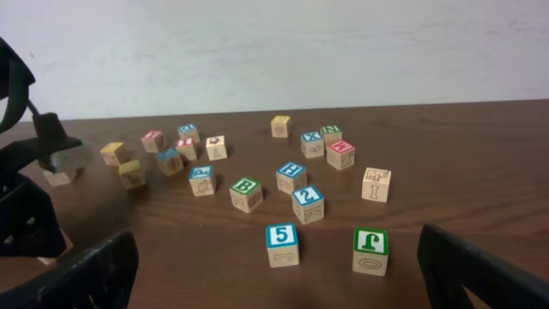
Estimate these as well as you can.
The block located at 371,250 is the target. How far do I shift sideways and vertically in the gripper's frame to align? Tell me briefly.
The gripper should go 3 inches right and 4 inches down.
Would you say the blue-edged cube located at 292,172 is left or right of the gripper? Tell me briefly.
It's right for the blue-edged cube located at 292,172.
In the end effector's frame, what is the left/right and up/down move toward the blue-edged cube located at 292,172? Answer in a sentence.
It's 1 inch right and 4 inches down in the gripper's frame.
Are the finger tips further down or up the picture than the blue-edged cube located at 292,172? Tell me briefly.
In the picture, the finger tips appear further down.
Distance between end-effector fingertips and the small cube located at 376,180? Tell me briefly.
roughly 11 inches
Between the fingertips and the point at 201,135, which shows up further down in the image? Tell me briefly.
The fingertips are further down in the image.
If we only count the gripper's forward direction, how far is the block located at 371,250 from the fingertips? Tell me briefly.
5 inches forward.
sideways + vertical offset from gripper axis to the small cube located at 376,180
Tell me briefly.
Move the gripper 5 inches right and 4 inches down.
